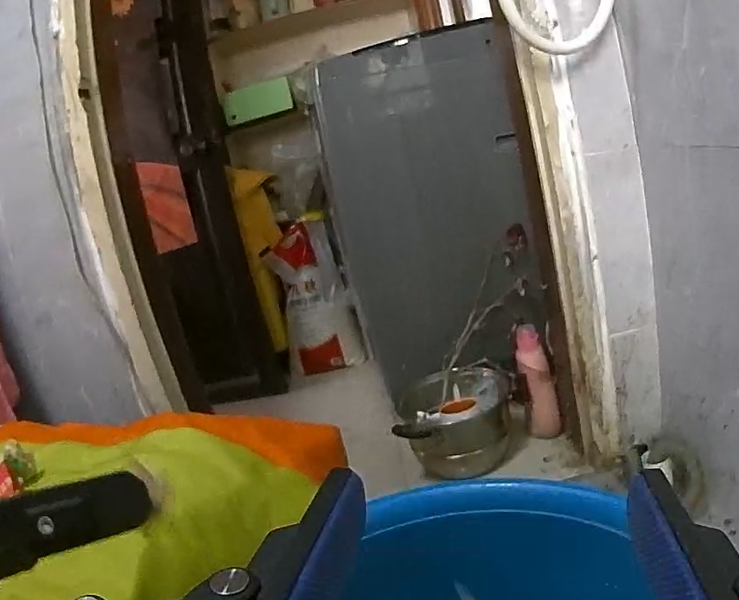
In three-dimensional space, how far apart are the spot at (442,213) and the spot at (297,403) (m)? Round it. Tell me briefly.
Straight line: 0.76 m.

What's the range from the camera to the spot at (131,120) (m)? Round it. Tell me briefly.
Somewhere near 1.33 m.

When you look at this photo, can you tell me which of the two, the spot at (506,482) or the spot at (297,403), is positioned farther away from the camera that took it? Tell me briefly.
The spot at (297,403) is further away.

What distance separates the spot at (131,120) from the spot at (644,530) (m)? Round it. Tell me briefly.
Around 1.54 m.

